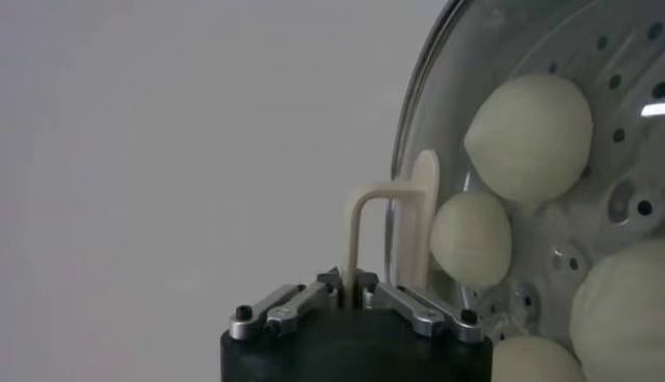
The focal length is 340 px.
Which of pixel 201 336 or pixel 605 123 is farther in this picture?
pixel 201 336

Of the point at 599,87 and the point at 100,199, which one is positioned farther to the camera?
the point at 100,199

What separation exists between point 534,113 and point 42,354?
2.196ft

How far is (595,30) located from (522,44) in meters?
0.040

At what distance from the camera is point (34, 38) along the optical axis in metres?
0.428

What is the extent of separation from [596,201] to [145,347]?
0.578 meters

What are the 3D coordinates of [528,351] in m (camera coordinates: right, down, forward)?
(0.110, 0.090, 0.191)

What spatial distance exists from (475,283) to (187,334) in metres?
0.440

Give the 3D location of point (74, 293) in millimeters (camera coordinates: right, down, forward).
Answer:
(-368, 143, 479)

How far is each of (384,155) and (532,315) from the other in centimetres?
31.4

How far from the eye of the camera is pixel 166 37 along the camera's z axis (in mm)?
445

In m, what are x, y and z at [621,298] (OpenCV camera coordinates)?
(0.107, 0.039, 0.125)

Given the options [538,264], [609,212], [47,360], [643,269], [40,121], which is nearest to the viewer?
[643,269]

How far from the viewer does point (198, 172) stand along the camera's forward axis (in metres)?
0.476

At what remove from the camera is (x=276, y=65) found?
1.529 feet

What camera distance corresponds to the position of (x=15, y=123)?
43.9 cm

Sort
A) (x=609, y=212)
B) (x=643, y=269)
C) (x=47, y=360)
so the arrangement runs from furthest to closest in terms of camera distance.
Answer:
(x=47, y=360) → (x=609, y=212) → (x=643, y=269)

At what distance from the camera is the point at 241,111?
47.0 cm

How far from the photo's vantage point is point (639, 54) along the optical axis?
16.5 cm

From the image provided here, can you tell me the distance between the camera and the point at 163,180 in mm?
472

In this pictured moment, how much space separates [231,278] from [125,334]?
0.579 ft

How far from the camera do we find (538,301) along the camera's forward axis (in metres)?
0.218

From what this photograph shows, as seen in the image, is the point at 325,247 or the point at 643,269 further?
the point at 325,247
